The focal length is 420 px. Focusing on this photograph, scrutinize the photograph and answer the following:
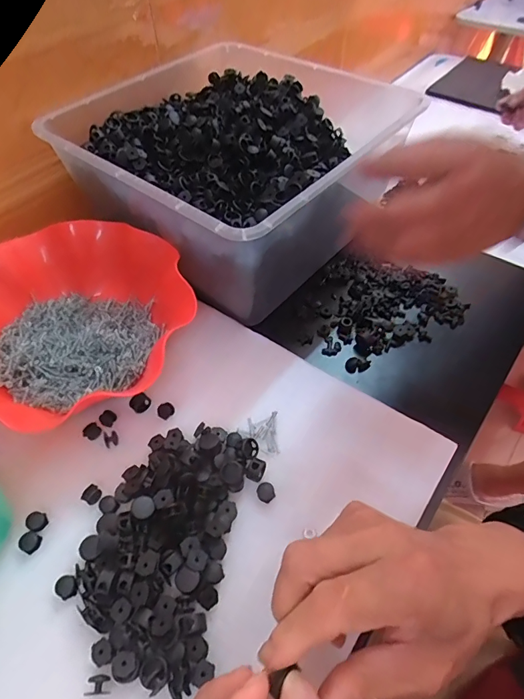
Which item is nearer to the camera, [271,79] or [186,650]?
[186,650]

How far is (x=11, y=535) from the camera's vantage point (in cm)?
31.1

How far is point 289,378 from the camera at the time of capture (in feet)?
1.290

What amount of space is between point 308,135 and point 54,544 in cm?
48.1

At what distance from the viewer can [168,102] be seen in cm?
51.1

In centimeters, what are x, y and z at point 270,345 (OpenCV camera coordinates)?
(0.8, -0.4, 41.3)

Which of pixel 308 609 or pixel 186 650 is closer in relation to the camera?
pixel 308 609

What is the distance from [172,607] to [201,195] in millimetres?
348

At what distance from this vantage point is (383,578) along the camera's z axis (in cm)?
19.0

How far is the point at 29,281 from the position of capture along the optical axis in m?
0.427

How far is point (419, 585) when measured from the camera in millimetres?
190

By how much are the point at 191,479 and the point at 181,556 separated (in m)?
0.051

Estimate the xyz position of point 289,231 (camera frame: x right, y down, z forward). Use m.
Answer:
(0.024, -0.102, 0.367)

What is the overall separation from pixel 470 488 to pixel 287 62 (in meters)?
0.968

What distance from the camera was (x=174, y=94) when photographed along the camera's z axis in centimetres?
51.9

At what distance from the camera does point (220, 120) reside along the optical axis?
0.477m

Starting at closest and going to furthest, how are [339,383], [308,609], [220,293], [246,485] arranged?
[308,609]
[246,485]
[339,383]
[220,293]

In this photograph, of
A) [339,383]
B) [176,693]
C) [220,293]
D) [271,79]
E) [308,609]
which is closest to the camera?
[308,609]

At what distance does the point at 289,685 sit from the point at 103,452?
0.737 ft

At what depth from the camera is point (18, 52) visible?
0.405 metres

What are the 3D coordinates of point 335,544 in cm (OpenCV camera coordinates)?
(3.7, 9.8, 21.1)

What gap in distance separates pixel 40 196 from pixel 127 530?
1.196 ft

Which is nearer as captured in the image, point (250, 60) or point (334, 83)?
point (334, 83)
